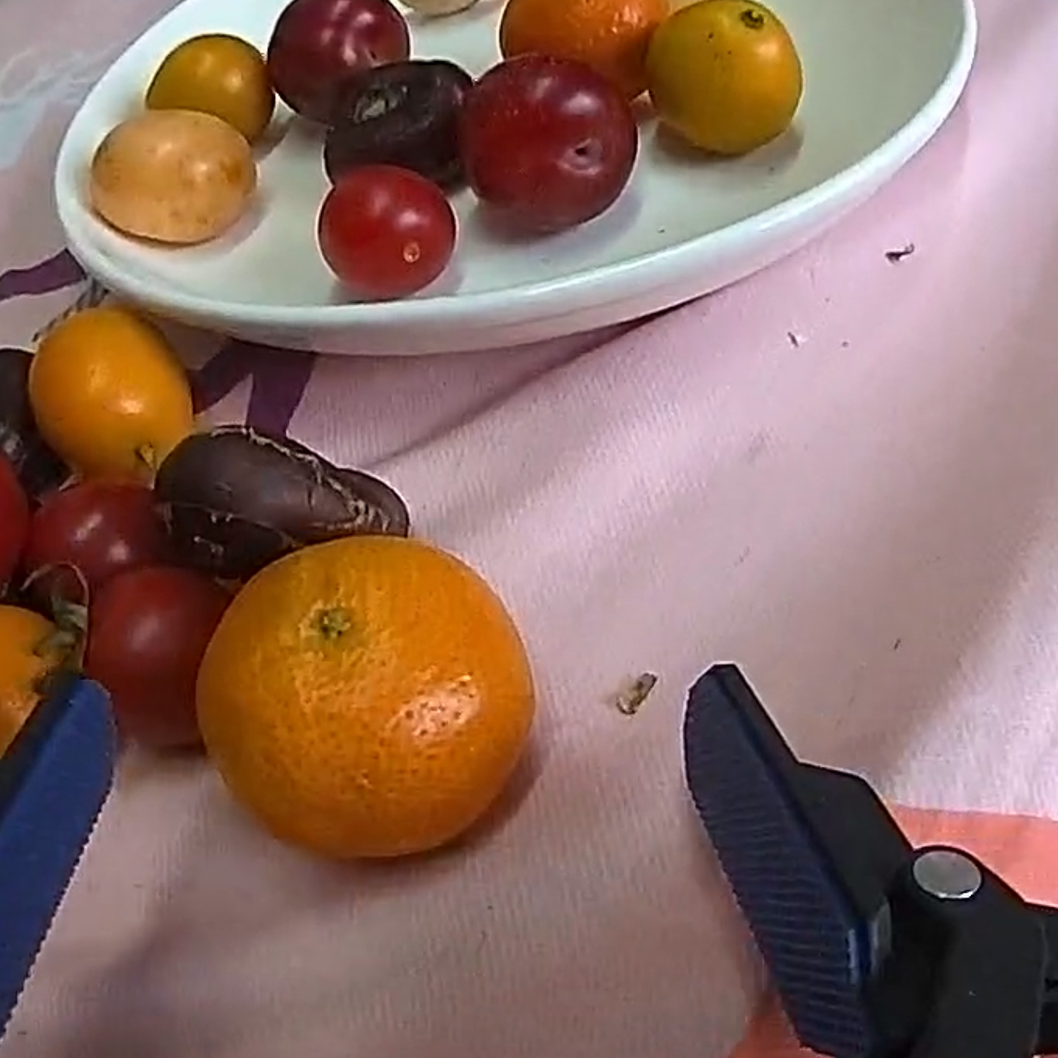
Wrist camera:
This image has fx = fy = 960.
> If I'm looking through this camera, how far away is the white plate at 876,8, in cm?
Somewhere near 22.1 centimeters.
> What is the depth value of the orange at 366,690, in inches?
Roughly 4.6 inches from the viewpoint.
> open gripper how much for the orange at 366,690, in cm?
The orange at 366,690: about 4.5 centimeters.
